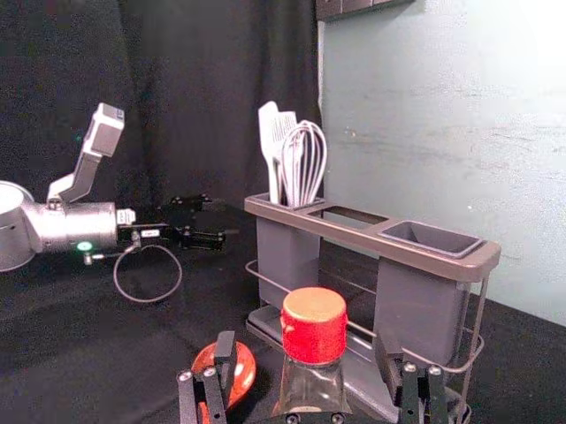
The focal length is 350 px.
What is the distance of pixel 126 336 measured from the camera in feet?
1.335

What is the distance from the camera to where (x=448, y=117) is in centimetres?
74.7

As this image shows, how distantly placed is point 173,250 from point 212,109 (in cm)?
42.4

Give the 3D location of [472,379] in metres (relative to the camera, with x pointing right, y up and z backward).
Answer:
(0.189, -0.166, -0.342)

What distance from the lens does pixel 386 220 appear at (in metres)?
0.303

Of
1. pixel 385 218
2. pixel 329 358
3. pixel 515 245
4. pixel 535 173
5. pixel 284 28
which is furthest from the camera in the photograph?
pixel 284 28

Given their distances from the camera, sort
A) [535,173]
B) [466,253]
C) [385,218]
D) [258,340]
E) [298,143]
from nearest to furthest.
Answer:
[466,253] < [385,218] < [298,143] < [258,340] < [535,173]

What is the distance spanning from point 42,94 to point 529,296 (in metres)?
1.072

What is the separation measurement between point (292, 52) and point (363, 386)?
2.745ft

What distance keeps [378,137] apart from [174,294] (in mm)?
636

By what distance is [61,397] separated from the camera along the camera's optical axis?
323mm

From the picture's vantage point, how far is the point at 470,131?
0.722 meters

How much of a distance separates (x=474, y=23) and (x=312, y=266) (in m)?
0.623

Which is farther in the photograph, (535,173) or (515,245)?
(515,245)

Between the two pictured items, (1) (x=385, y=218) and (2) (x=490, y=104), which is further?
(2) (x=490, y=104)

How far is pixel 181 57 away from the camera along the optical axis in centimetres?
82.7

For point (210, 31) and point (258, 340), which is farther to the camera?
point (210, 31)

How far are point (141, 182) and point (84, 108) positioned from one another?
20.0 centimetres

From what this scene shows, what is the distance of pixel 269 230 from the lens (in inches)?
14.34

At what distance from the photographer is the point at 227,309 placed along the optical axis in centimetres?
46.6

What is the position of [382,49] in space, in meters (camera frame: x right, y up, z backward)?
(0.237, 0.389, -0.821)

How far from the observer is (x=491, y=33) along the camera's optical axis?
25.80 inches

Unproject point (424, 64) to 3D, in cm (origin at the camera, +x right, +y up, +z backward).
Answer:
(31.1, 32.6, -76.1)
